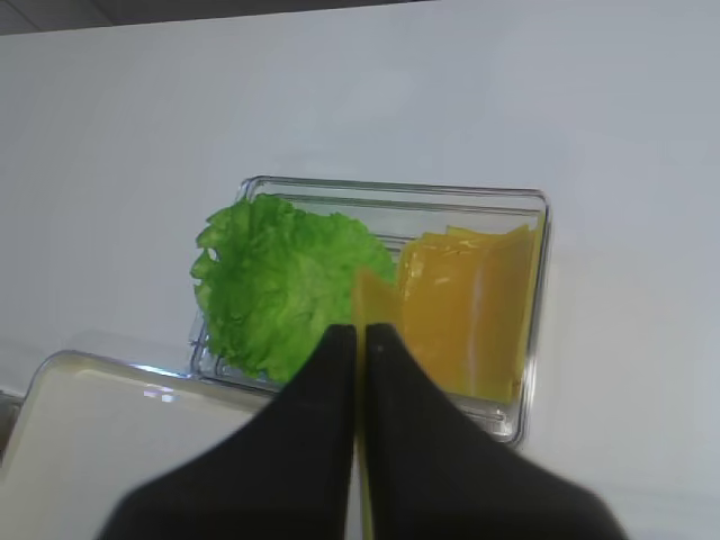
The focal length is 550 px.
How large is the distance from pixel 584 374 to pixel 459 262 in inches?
3.76

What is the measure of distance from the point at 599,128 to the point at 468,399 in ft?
0.684

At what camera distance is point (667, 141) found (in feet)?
1.164

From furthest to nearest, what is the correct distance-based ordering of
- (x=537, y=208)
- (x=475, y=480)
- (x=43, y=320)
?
(x=43, y=320), (x=537, y=208), (x=475, y=480)

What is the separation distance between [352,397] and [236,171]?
15.41 inches

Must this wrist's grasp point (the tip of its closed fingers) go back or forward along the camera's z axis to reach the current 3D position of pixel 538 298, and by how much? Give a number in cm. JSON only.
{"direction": "forward", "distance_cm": 16.1}

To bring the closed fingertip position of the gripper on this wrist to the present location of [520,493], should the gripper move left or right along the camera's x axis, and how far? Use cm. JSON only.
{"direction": "right", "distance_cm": 1.6}

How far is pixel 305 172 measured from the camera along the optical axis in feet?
1.443

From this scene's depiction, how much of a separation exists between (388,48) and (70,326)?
352 mm

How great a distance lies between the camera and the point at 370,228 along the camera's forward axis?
369 mm

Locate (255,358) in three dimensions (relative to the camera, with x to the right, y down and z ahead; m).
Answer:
(-0.066, 0.065, 0.339)

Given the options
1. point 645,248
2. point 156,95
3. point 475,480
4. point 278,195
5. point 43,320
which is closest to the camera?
point 475,480

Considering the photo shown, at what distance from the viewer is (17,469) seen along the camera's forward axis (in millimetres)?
416

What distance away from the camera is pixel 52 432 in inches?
16.54

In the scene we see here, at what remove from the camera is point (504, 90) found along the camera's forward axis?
40.9 centimetres

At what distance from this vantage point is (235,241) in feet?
1.104

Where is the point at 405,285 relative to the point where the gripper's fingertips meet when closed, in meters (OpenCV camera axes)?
(0.027, -0.005, 0.217)

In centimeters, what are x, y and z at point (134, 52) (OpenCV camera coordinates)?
(-23.7, -20.8, 57.3)

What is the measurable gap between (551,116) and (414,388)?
1.133 feet

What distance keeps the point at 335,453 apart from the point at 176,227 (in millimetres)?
426

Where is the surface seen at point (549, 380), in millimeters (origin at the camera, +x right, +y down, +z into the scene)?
(109, 75, 324)

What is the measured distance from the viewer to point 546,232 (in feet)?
0.947

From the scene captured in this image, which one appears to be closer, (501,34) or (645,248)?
(645,248)

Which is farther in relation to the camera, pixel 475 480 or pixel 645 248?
pixel 645 248

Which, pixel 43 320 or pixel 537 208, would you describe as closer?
pixel 537 208

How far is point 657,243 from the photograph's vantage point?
333 mm

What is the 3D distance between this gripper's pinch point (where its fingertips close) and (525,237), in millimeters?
200
